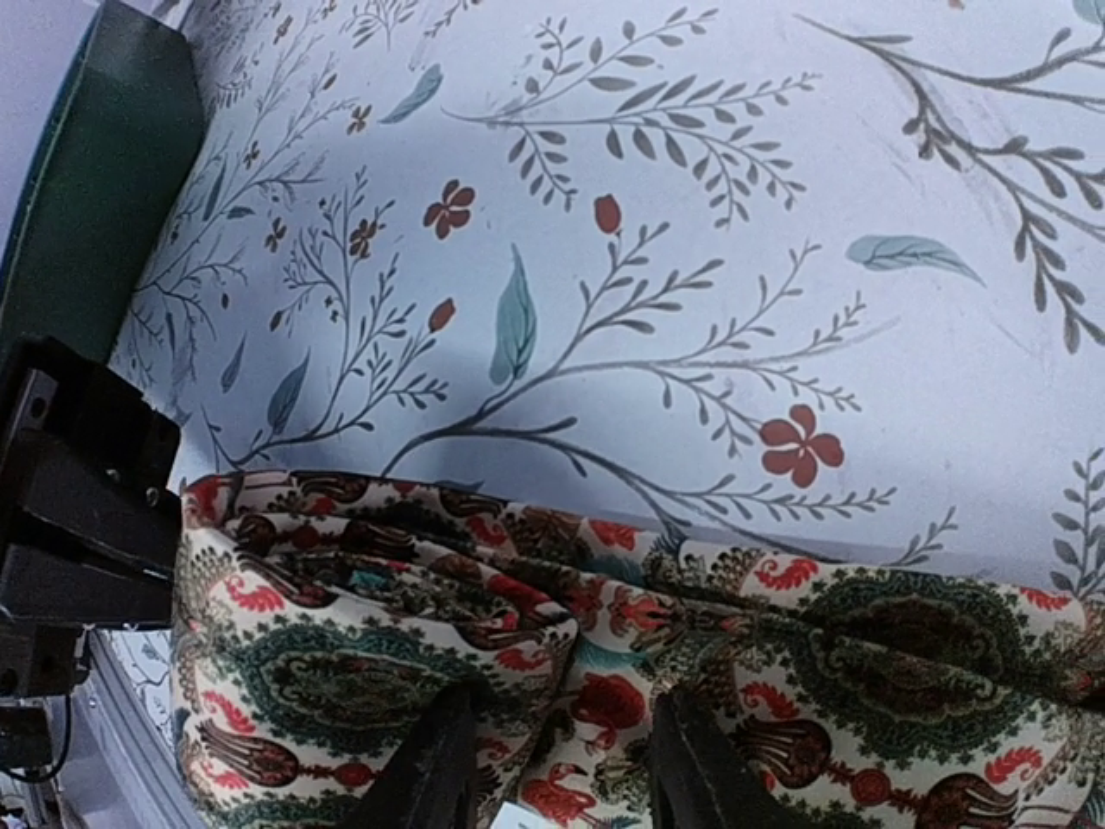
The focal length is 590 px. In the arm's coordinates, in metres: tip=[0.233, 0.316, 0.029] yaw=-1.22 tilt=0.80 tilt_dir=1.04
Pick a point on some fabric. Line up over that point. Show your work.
Fabric: pixel (888, 698)
Going straight down, the gripper lands at: (567, 709)
Error right in the image: about 0.054 m
Error up in the image: about 0.004 m
Image right, in the arm's axes = (cos(yaw), sin(yaw)) = (cos(-1.22), sin(-1.22)) = (0.344, -0.939)
Image up, in the arm's axes = (-sin(yaw), cos(yaw)) = (0.939, 0.344)
Move = error right * image right + error up * image up = 0.054 * (0.344, -0.939) + 0.004 * (0.939, 0.344) = (0.022, -0.049) m
Target = tip + move = (0.233, 0.316) + (0.022, -0.049) = (0.255, 0.267) m
Distance to move = sqrt(0.022^2 + (-0.049)^2) = 0.054 m
Lined up to begin with (within 0.02 m)? 0.054 >= 0.02, so no
